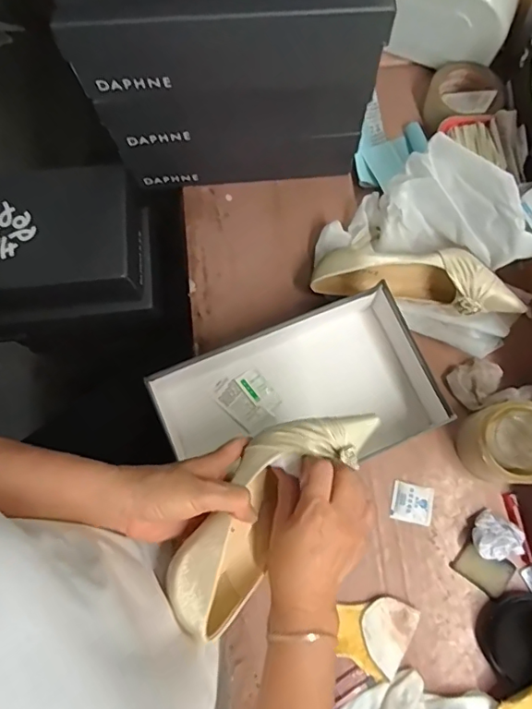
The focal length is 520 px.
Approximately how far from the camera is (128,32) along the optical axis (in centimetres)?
45.8

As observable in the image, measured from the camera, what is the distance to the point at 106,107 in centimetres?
54.8

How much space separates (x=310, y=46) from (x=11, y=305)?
1.570 ft

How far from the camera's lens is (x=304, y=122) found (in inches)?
23.62

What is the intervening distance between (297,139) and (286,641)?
0.538 metres

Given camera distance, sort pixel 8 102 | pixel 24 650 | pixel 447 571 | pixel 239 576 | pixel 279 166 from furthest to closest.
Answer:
1. pixel 8 102
2. pixel 279 166
3. pixel 447 571
4. pixel 239 576
5. pixel 24 650

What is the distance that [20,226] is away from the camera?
2.134 feet

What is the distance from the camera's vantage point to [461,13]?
664 millimetres

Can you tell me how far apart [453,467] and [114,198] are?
0.535m

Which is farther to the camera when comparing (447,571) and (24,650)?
(447,571)

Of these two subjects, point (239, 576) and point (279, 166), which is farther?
point (279, 166)

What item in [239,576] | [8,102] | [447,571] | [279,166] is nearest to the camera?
[239,576]

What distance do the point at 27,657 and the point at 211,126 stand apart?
542 mm

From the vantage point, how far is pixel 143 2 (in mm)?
452

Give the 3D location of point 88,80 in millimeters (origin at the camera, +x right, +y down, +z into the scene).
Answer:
(-175, -270, 512)

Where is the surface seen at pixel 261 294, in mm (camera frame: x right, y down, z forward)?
(-5, -79, 677)

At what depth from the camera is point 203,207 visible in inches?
28.14

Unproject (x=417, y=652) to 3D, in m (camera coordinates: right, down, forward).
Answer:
(0.170, 0.333, 0.574)

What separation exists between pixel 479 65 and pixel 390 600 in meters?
0.708

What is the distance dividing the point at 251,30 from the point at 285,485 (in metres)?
0.404

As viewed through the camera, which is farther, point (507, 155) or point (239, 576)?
point (507, 155)

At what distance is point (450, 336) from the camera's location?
2.080 feet

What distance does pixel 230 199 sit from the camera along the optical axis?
714 millimetres
